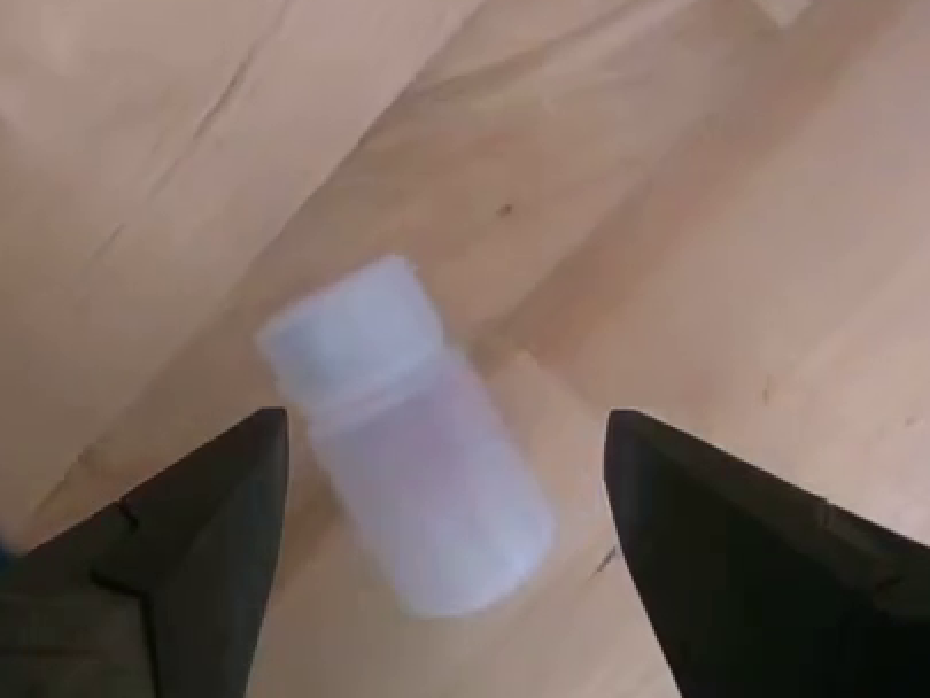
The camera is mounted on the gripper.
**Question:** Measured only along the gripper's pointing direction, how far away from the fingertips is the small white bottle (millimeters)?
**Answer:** approximately 23 mm

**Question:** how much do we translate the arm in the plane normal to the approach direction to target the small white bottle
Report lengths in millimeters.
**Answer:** left: 7 mm, down: 20 mm

